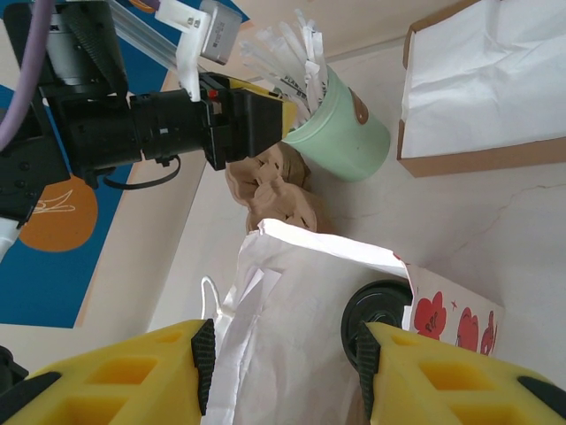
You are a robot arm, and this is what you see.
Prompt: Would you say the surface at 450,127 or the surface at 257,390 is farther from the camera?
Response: The surface at 450,127

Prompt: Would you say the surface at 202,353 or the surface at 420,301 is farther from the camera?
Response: The surface at 420,301

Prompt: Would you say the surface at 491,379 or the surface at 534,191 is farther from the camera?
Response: The surface at 534,191

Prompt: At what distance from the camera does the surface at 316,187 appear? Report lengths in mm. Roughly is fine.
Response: Roughly 572 millimetres

